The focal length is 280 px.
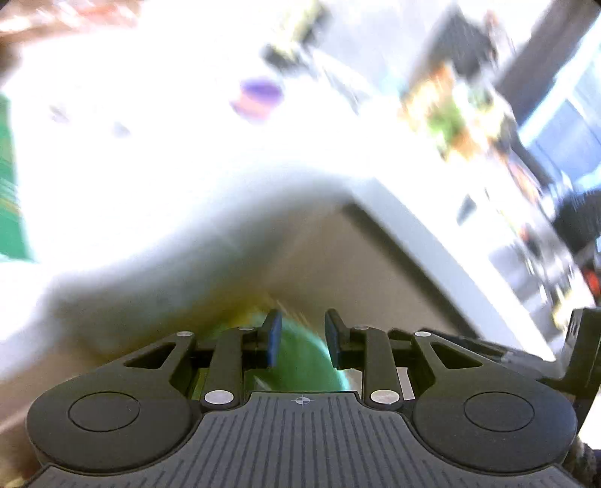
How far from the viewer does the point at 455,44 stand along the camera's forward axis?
1.288 ft

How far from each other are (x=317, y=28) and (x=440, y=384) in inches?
25.05

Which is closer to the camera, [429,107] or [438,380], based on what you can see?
[438,380]

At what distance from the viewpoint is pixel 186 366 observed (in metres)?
0.077

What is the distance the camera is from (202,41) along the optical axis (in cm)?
36.6

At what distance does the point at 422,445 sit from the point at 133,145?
0.283 metres

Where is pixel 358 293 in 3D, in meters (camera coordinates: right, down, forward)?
(0.102, 0.078, 0.489)

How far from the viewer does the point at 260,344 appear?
0.097m

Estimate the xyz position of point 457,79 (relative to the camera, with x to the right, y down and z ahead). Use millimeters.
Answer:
(397, -432, 534)

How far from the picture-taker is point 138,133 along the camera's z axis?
0.741ft

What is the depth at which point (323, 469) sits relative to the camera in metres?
0.039

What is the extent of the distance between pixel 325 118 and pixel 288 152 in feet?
0.607

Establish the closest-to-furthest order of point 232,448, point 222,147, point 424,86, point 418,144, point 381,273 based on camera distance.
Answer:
point 232,448 < point 222,147 < point 381,273 < point 424,86 < point 418,144

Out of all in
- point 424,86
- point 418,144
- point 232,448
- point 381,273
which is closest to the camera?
point 232,448

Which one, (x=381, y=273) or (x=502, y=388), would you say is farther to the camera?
(x=381, y=273)

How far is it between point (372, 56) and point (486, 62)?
38.8 cm

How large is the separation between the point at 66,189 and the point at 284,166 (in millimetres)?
219

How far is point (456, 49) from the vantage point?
39.8 centimetres

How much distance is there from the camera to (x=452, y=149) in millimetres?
636

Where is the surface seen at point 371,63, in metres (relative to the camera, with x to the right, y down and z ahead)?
(0.156, -0.412, 0.507)

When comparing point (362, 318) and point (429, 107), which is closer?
point (362, 318)

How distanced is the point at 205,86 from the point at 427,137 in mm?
575

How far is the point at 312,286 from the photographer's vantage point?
1.809 ft
